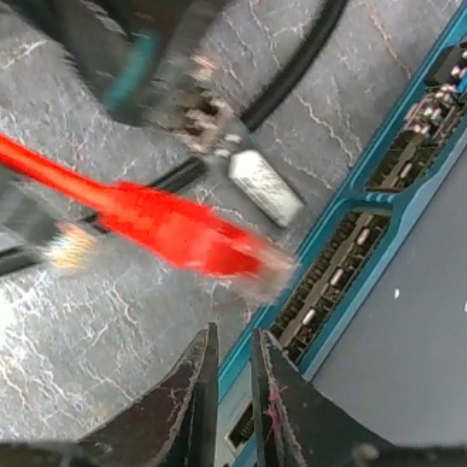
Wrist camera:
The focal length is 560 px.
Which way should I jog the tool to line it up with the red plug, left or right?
left

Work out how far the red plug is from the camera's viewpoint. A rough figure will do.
12 cm

